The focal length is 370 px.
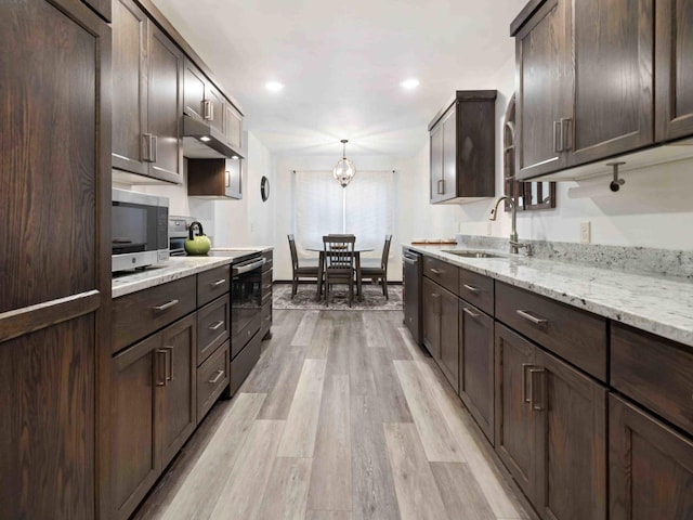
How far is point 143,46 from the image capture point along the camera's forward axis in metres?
1.84

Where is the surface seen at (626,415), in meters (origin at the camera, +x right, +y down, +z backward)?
(0.62, 0.35, -0.83)

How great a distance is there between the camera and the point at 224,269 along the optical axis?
7.36 feet

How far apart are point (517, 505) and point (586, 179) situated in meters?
1.56

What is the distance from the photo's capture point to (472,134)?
3.25 metres

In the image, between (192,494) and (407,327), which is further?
(407,327)

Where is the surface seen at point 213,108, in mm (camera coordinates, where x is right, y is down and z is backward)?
(-984, -1121, -2770)

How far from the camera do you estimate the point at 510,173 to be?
295cm

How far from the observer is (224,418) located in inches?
82.5

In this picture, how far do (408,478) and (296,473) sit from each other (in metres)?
0.48

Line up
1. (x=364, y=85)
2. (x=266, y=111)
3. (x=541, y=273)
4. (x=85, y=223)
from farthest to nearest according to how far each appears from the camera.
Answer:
1. (x=266, y=111)
2. (x=364, y=85)
3. (x=541, y=273)
4. (x=85, y=223)

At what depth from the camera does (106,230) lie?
40.1 inches

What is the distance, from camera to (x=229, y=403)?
228cm

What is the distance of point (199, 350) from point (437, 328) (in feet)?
5.33

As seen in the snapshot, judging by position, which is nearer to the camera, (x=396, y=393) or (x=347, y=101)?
(x=396, y=393)

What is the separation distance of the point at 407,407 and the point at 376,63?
2769 mm

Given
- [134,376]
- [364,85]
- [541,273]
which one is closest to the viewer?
[134,376]

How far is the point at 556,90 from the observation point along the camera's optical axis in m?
1.61

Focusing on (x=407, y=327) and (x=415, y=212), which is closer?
(x=407, y=327)

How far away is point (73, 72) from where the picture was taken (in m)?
0.90

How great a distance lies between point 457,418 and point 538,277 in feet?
3.56

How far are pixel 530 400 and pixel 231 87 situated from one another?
381 cm

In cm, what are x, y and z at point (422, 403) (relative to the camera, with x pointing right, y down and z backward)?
(47, 88, -229)
